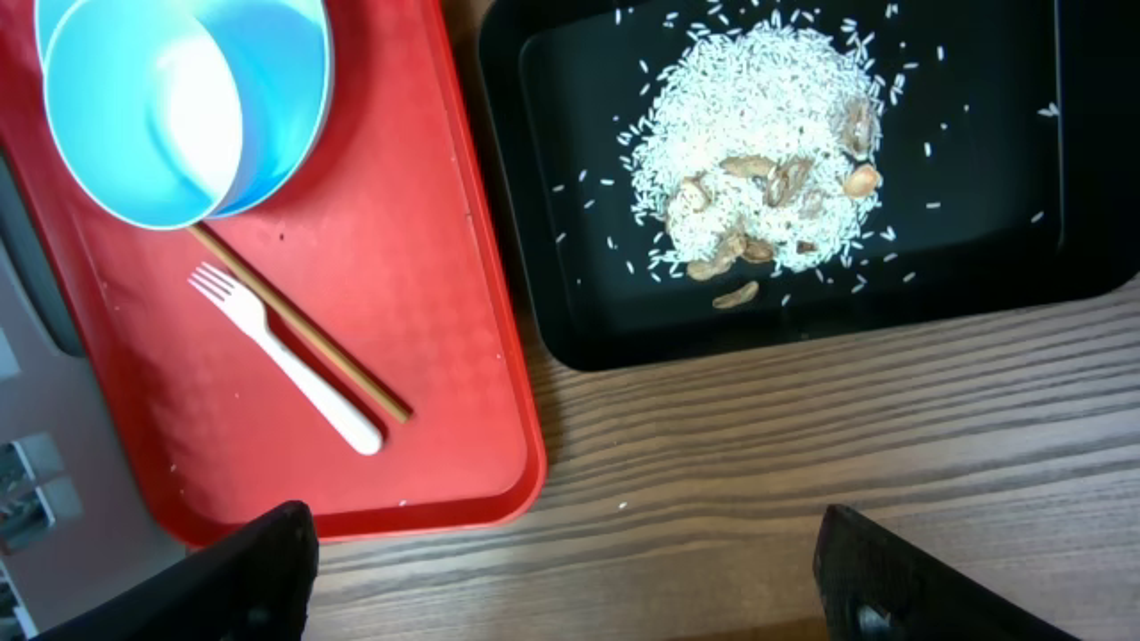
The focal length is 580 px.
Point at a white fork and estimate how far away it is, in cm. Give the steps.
Pixel: (239, 303)
Opposite edges: (200, 266), (380, 448)
Size in the image = √((380 - 200)² + (448 - 266)²) = 256 px
Real size ≈ 16.4 cm
Depth = focal length × real size / size in the image = 580 × 16.4 / 256 = 37.2 cm
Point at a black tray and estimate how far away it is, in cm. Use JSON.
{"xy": [1019, 162], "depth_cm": 27.4}
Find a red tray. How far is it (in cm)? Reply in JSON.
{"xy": [369, 239], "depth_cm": 34.3}
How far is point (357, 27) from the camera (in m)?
0.316
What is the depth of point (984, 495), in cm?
31.5
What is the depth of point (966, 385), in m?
0.303
